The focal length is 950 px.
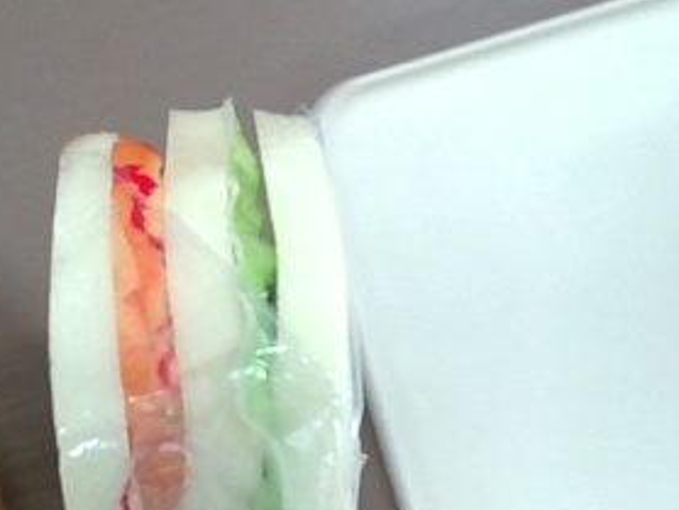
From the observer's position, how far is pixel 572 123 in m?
0.416

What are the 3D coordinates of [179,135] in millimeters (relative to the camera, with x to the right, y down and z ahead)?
(-28, -21, 167)

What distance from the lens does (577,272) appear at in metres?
0.419

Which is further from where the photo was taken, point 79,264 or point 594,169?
point 594,169

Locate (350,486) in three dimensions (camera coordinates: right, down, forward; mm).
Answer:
(2, 35, 141)

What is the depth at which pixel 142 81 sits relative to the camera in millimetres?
409

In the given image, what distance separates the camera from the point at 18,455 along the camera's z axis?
1.366 feet

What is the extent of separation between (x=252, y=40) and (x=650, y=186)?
183 millimetres

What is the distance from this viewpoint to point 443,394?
0.419m

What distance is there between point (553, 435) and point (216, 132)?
29.9 centimetres

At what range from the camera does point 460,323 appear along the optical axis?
417mm

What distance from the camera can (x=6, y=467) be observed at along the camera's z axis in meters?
0.417

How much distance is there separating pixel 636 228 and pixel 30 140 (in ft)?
0.872

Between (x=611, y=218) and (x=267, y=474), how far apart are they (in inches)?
12.66

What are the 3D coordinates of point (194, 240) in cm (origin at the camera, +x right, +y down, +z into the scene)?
(-2.2, -0.2, 14.3)

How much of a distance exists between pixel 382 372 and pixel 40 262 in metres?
0.158

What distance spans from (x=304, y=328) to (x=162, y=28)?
297mm

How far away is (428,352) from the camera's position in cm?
41.7

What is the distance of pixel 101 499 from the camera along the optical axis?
4.97 inches
